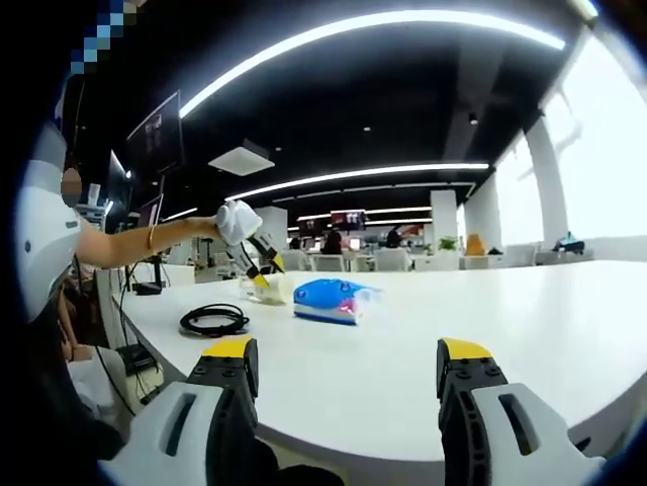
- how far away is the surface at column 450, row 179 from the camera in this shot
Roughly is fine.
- 518 cm
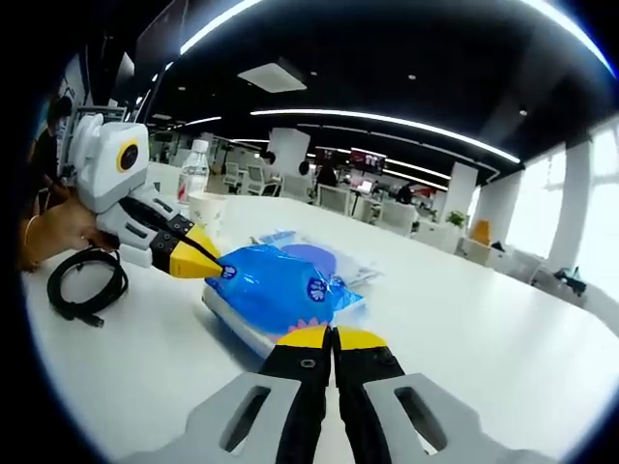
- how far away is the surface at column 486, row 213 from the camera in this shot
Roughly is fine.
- 419 cm
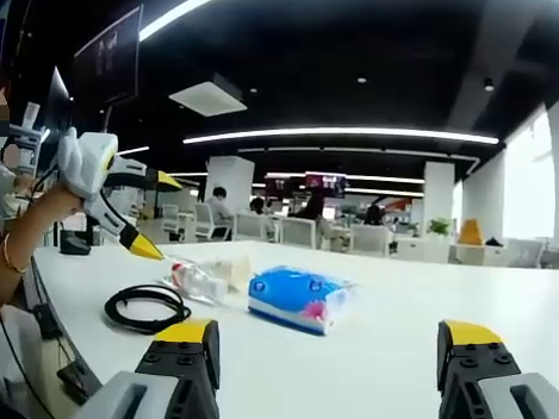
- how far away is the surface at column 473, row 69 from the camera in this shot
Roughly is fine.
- 219 cm
